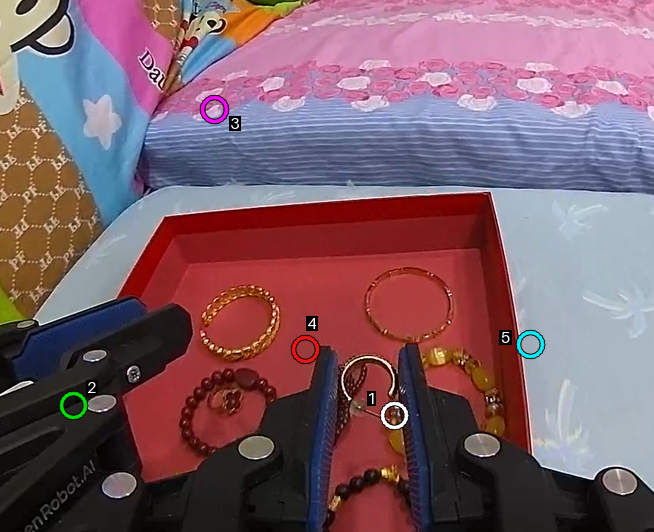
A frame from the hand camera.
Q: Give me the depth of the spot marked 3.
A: 49.6 centimetres.
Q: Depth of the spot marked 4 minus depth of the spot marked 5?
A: 3.7 centimetres.
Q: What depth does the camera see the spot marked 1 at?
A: 22.3 centimetres.
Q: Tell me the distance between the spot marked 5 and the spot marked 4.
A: 13.5 centimetres.
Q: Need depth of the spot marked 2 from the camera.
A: 8.2 centimetres.
